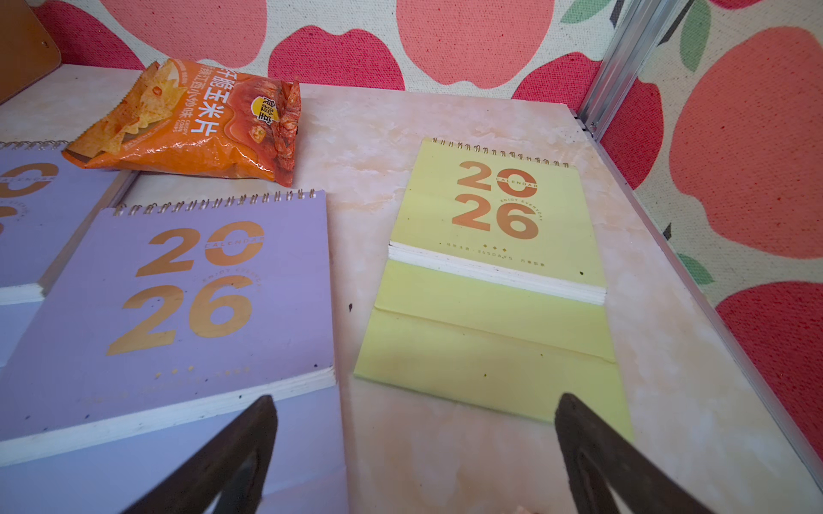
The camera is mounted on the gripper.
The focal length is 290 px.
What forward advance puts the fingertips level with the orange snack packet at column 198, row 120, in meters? It's 0.177 meters.
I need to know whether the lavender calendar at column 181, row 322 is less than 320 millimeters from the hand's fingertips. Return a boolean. true
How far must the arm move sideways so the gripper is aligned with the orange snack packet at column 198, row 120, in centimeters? 16.8 centimeters to the left, roughly.
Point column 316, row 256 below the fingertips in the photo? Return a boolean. False.
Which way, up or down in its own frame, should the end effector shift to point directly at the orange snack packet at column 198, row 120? The gripper should go up.
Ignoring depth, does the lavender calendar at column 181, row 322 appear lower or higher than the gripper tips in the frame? In the frame, the lavender calendar at column 181, row 322 appears higher than the gripper tips.
